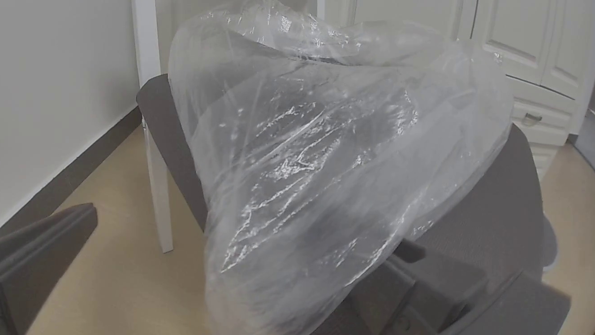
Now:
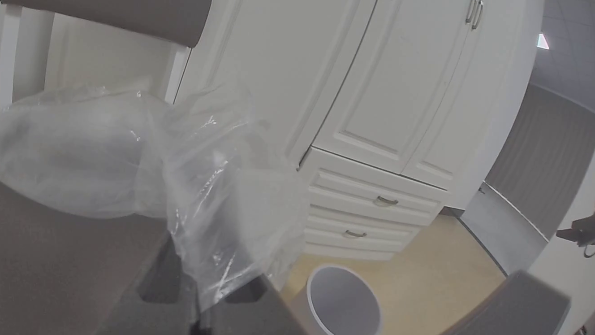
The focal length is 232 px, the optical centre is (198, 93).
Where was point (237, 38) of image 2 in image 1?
out of view
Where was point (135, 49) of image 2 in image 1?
out of view
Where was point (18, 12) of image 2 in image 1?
out of view
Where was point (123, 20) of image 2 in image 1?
out of view
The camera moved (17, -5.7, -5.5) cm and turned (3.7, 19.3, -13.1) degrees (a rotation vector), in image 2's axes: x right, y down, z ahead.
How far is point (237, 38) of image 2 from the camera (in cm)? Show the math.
In image 1: out of view, so can't triangulate
Estimated depth ≈ 54.1 cm
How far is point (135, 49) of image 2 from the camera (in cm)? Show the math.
In image 1: out of view, so can't triangulate
Estimated depth ≈ 57.1 cm
